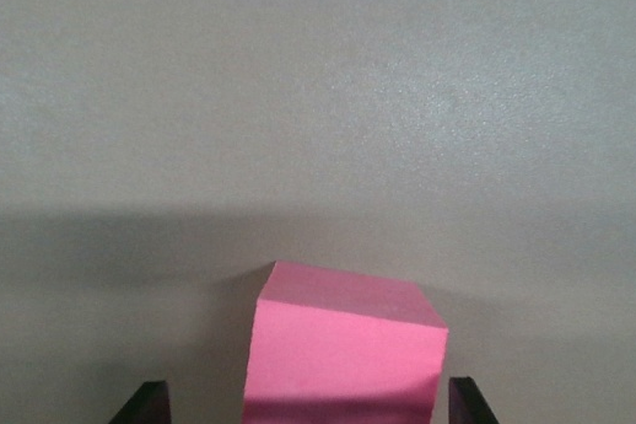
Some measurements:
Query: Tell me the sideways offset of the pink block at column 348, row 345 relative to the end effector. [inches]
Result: My estimate is 0.5 inches right.
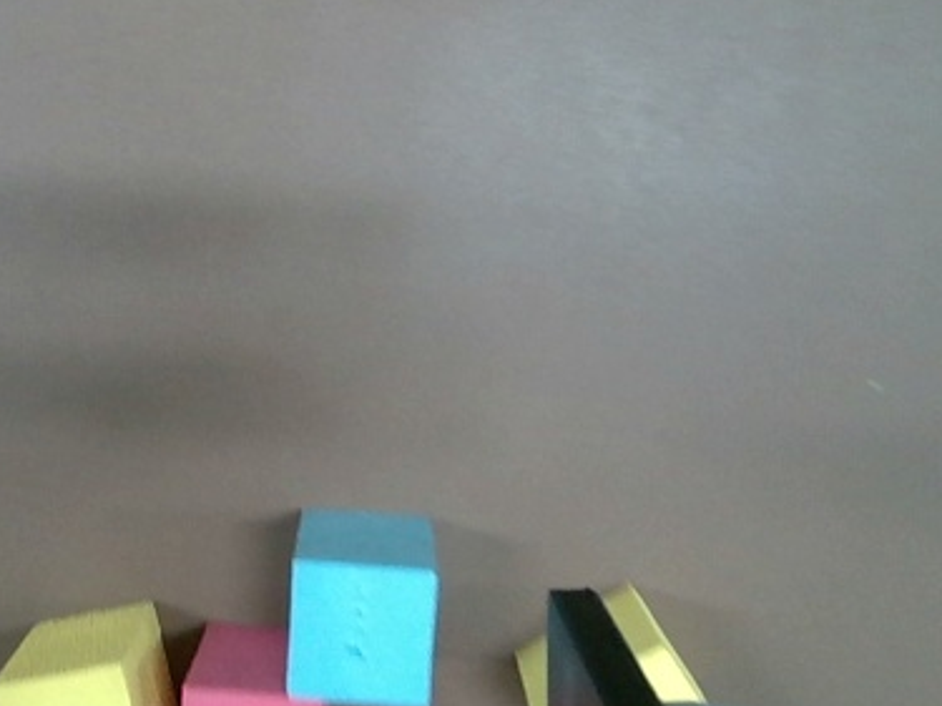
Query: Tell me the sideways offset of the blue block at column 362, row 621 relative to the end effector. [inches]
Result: My estimate is 1.1 inches right.
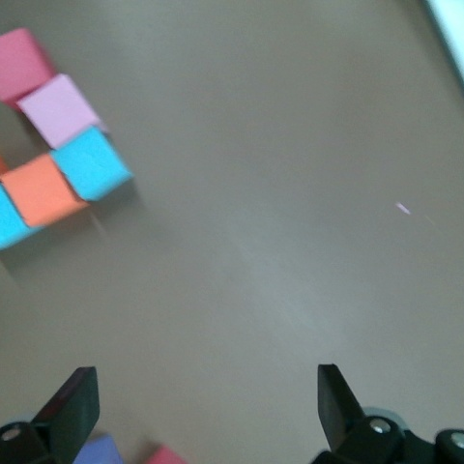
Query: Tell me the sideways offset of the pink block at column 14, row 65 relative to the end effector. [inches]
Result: My estimate is 8.7 inches left.
